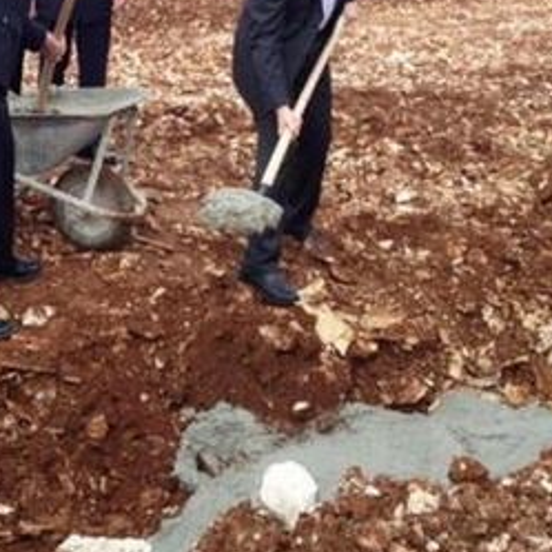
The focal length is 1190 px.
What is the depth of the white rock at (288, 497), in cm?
361.7
